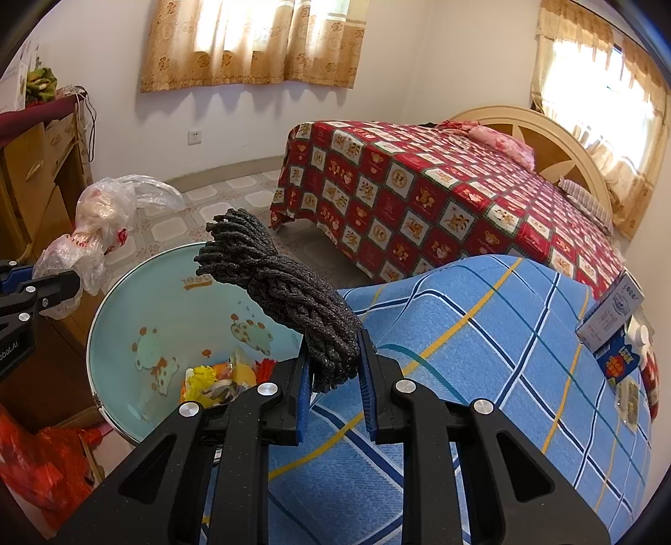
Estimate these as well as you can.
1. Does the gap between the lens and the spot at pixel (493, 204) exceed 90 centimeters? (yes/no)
No
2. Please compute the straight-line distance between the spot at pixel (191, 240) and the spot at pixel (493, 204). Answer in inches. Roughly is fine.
49 inches
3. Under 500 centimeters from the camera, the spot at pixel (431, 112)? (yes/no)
Yes
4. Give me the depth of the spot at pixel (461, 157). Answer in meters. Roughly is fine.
0.93 meters
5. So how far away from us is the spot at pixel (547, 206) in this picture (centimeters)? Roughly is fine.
81 centimeters
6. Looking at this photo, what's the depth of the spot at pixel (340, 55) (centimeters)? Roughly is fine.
142 centimeters
